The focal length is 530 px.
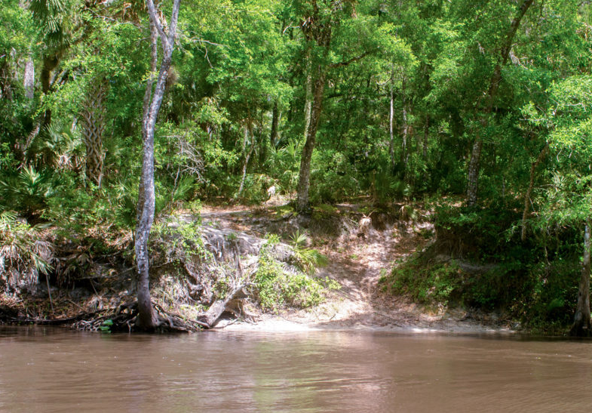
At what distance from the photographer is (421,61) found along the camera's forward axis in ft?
56.3

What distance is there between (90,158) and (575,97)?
11421 mm

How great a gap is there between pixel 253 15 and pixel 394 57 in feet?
13.5

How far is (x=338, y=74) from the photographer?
17.8 metres

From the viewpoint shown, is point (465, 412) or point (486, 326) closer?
point (465, 412)

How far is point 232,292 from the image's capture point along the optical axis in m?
11.9

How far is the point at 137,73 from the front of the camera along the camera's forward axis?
1433 cm

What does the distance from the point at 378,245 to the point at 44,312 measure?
30.6 ft

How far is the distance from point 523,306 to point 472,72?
629 centimetres

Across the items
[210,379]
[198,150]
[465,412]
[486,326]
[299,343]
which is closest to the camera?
[465,412]

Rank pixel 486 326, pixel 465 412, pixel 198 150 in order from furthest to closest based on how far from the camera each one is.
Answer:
pixel 198 150
pixel 486 326
pixel 465 412

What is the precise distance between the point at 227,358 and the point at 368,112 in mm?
14761

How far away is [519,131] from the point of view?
41.4 ft

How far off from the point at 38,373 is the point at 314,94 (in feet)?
39.4

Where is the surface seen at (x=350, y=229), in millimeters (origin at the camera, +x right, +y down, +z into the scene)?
(1739, 721, 16921)

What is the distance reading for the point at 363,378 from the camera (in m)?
6.33

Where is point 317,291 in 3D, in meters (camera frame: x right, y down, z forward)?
(0.55, 2.11, 13.20)

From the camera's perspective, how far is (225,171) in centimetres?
2025

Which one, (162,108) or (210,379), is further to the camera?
(162,108)

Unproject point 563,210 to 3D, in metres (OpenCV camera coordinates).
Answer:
(5.27, 0.07, 10.19)

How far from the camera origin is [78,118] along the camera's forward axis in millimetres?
13921

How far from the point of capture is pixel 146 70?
13936 mm

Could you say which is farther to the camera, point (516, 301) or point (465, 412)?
point (516, 301)
